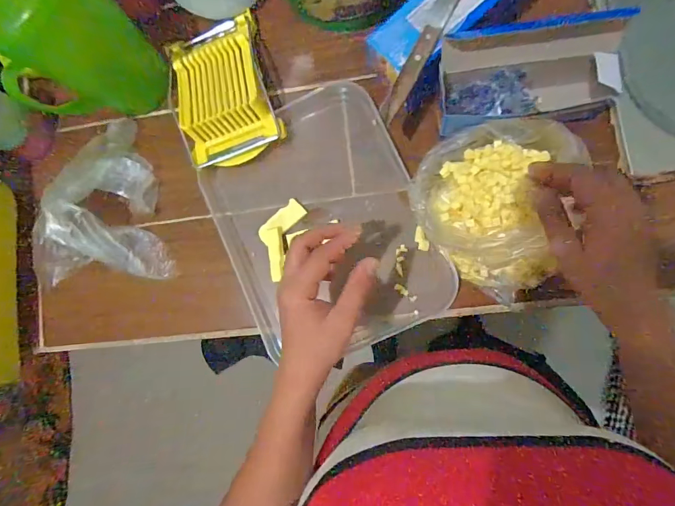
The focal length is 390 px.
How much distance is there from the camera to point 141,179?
20.82 inches

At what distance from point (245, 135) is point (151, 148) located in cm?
15.0

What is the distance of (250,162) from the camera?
501mm

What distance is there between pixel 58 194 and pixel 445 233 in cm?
45.6

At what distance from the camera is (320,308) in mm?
335

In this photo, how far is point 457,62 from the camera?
537mm

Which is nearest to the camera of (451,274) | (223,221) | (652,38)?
(451,274)

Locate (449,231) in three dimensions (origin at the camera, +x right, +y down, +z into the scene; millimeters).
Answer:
(120, -23, 413)

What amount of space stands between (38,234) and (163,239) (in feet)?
0.56

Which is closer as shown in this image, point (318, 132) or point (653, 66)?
point (318, 132)

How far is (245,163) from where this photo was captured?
498 mm

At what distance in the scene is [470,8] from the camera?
0.40m

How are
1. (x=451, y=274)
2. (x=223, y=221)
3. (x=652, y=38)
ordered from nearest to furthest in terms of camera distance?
(x=451, y=274) → (x=223, y=221) → (x=652, y=38)

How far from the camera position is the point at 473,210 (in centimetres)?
40.5

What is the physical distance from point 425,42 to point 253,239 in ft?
0.99

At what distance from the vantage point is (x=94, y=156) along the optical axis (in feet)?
1.68

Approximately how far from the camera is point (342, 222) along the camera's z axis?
1.593 ft

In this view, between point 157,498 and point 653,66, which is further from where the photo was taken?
point 653,66

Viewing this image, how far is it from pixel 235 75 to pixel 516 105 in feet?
1.09

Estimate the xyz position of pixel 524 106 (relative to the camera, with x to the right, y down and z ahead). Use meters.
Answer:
(0.197, -0.155, 0.406)

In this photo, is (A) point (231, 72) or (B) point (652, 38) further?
(B) point (652, 38)

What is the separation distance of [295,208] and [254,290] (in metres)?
0.12

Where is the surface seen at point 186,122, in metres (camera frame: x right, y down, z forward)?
(-0.183, -0.159, 0.477)
